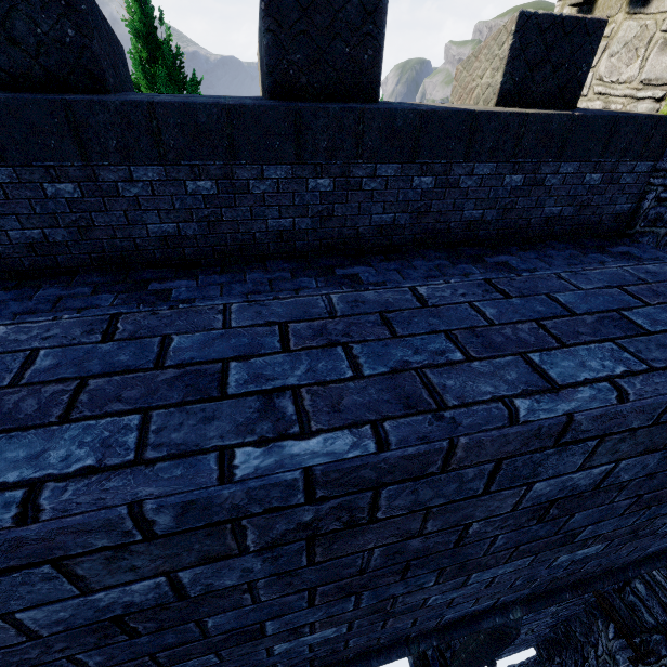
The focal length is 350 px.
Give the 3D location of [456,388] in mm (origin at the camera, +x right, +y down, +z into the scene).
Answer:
(443, 195, 1246)

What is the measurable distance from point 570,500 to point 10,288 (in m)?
5.13

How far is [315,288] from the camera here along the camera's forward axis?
3.90m

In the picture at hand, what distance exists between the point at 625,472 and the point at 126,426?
215 cm

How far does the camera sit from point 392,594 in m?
1.88

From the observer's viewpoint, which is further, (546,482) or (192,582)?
(546,482)

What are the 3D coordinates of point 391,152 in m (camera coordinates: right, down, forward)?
(0.68, -2.12, 4.01)

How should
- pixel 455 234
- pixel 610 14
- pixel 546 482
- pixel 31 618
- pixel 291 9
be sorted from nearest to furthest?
pixel 31 618, pixel 546 482, pixel 291 9, pixel 455 234, pixel 610 14

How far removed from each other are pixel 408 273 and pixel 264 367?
333 centimetres

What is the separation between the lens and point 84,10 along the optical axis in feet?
10.6

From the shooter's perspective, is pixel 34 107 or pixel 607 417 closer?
pixel 607 417

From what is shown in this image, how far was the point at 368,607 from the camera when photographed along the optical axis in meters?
1.92

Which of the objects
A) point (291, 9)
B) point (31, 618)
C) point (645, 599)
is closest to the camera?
point (31, 618)

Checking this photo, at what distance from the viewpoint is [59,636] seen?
1223 millimetres

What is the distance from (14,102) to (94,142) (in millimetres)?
606

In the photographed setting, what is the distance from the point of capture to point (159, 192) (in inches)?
146

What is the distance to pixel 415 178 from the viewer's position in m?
4.26

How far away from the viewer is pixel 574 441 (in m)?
1.32

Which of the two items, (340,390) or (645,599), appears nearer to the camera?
(340,390)

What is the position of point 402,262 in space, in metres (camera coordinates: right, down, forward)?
(0.90, -0.94, 4.53)

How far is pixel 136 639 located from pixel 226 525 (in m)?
0.85

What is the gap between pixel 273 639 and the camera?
6.00 ft

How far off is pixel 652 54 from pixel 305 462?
7.65 meters
